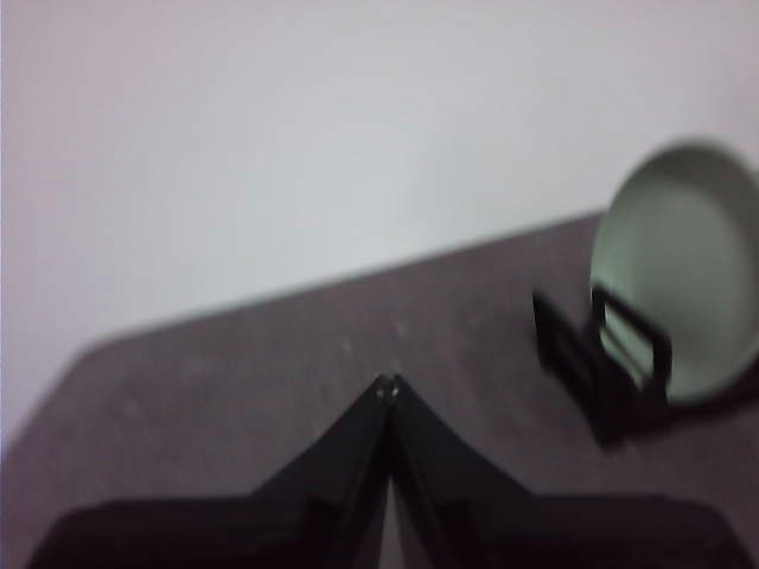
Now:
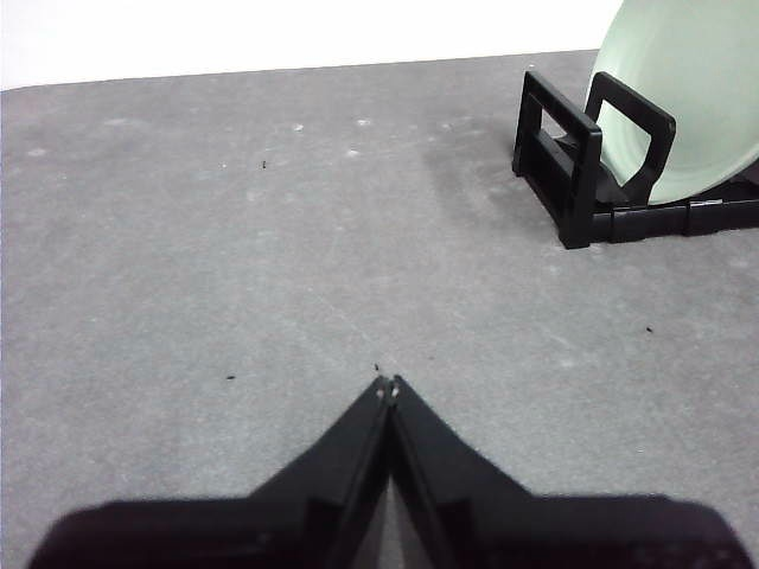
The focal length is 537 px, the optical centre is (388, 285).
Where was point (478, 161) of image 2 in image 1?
[508, 361]
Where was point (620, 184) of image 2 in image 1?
[639, 381]
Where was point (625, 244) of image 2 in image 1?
[655, 443]
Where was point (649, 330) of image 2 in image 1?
hidden
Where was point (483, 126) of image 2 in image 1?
[507, 320]
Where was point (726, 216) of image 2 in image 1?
[741, 400]
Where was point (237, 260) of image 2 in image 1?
hidden
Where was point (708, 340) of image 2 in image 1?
hidden
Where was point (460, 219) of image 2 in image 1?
[502, 429]
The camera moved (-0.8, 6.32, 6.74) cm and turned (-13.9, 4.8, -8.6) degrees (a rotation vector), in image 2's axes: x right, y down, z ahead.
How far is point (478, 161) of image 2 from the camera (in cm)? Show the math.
Same point in image 1: (508, 361)
Lens distortion: small
Without the rotation = (508, 361) rotated by (13.9, -4.8, 8.6) degrees = (458, 244)
Shift in y = 244 − 161 = 83 px
Pixels from centre = 244 − 285 = -41 px
Depth = (focal length × move down − pixels from centre × move ahead) ÷ shift = (537 × 6.32 − (-41) × 6.74) ÷ 83 = (3393.84 − (-276.34)) ÷ 83 = 3670.18 ÷ 83 = 44.2 cm
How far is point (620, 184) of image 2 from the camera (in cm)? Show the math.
Same point in image 1: (639, 381)
Lens distortion: small
Without the rotation = (639, 381) rotated by (13.9, -4.8, 8.6) degrees = (575, 280)
Shift in y = 280 − 184 = 96 px
Pixels from centre = 280 − 285 = -5 px
Depth = (focal length × move down − pixels from centre × move ahead) ÷ shift = (537 × 6.32 − (-5) × 6.74) ÷ 96 = (3393.84 − (-33.7)) ÷ 96 = 3427.54 ÷ 96 = 35.7 cm
